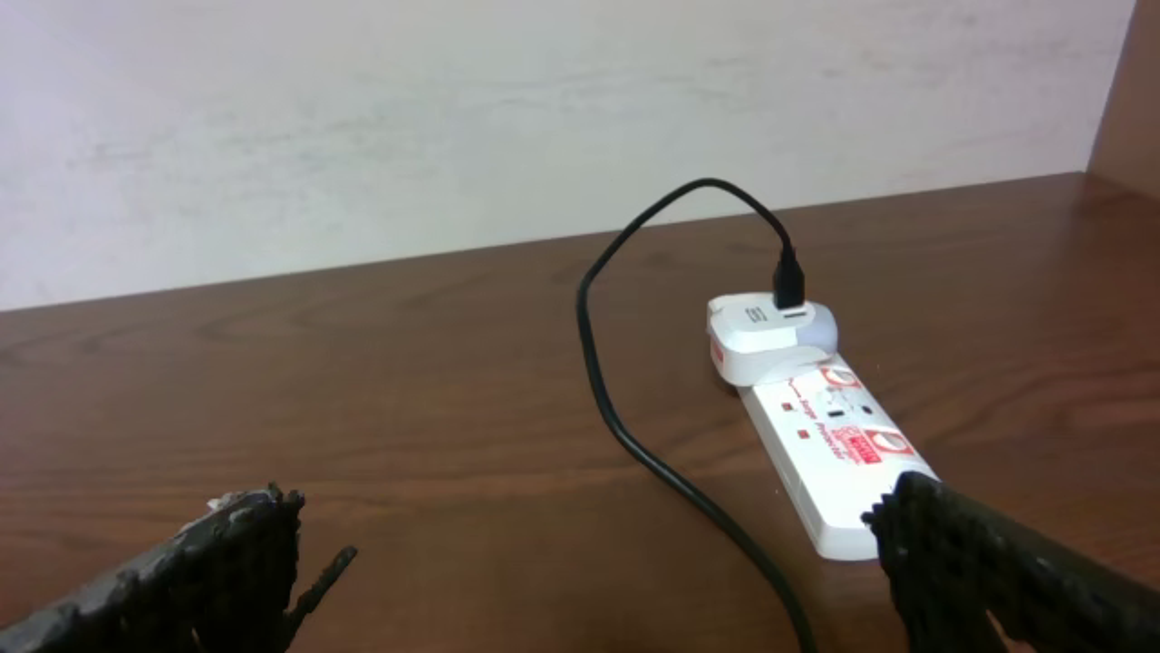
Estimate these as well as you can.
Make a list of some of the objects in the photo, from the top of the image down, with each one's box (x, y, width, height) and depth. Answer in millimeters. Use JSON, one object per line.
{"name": "white charger plug", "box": [709, 292, 228, 268], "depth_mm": 293}
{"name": "white power strip", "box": [740, 354, 197, 206], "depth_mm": 296}

